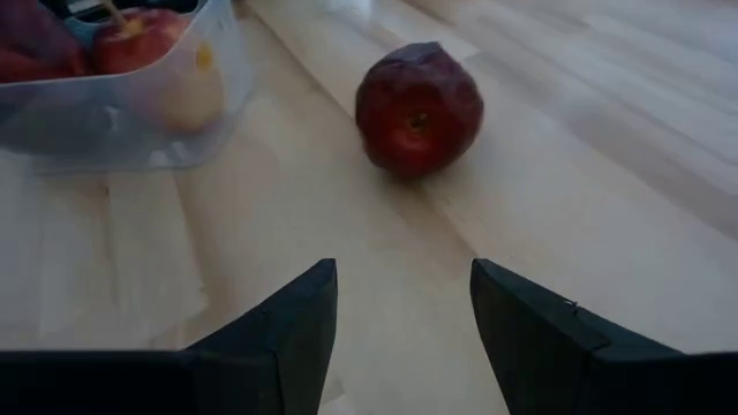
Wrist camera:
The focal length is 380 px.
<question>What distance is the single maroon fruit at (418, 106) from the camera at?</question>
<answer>~19.5 cm</answer>
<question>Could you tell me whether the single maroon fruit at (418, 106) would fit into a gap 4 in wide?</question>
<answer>yes</answer>
